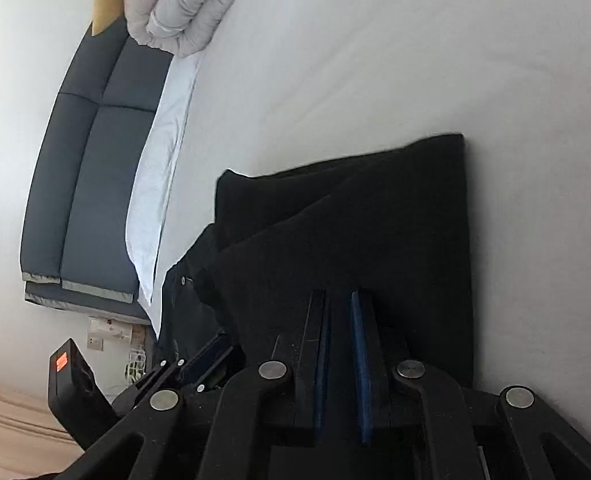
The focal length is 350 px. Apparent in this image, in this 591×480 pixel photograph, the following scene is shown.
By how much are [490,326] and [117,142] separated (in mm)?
1786

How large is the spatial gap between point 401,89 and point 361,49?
0.217 feet

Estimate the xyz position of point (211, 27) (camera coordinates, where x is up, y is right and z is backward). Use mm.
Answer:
(704, -307, -1010)

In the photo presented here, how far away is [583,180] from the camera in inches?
3.21

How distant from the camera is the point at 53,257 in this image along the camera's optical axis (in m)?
1.376

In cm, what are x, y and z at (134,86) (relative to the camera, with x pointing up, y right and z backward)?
(76.3, -85.9, -155.9)

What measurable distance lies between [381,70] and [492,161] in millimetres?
107

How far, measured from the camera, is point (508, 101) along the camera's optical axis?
109 mm

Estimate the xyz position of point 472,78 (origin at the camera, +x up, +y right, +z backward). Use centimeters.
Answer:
(7.0, 7.6, -12.7)

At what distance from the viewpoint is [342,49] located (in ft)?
0.780

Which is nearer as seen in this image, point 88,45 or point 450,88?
point 450,88

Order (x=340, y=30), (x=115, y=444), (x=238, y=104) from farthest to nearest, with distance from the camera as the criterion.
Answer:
1. (x=238, y=104)
2. (x=340, y=30)
3. (x=115, y=444)

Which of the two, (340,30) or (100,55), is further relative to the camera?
(100,55)

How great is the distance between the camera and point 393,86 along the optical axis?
0.177m

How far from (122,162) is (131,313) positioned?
71.0 cm

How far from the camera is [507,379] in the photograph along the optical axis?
3.89 inches

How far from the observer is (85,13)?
1.506m

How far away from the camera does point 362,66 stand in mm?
209

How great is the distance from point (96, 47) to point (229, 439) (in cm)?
207.3

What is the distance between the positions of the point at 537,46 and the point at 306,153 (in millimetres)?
187

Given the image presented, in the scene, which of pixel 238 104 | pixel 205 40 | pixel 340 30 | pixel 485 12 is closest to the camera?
pixel 485 12

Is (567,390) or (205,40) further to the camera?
(205,40)

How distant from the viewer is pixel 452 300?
4.22 inches
